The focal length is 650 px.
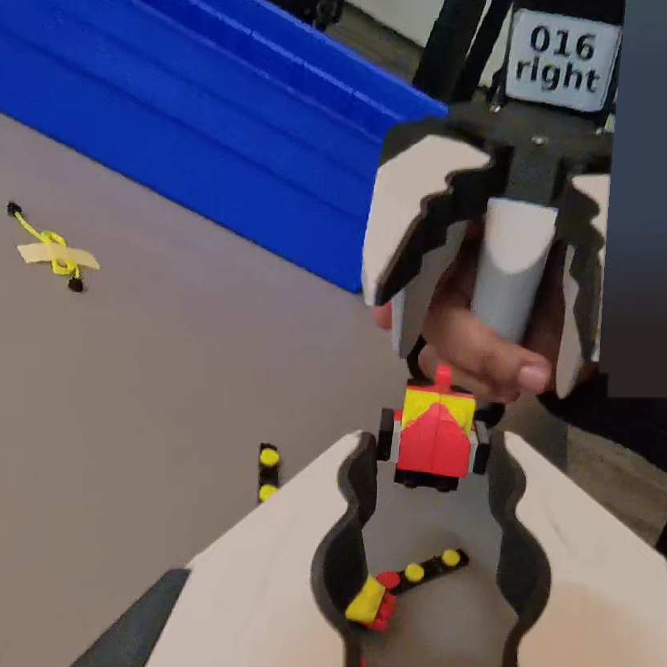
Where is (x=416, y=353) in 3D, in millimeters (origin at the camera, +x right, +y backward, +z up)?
(39, -298, -11)

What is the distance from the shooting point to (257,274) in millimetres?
459

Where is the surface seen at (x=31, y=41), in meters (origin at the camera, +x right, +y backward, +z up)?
(-0.169, -0.476, 0.159)

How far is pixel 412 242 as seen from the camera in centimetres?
16.8

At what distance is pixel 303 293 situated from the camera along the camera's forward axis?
46.1 centimetres

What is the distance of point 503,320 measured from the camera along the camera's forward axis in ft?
0.84

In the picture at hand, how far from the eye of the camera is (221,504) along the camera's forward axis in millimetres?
272

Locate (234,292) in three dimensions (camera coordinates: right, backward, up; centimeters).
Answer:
(-5.5, -42.7, 1.9)

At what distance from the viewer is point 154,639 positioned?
0.08 metres

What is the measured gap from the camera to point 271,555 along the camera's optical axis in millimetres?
94

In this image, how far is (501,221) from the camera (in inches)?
9.71

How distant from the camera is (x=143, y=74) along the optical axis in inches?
18.23
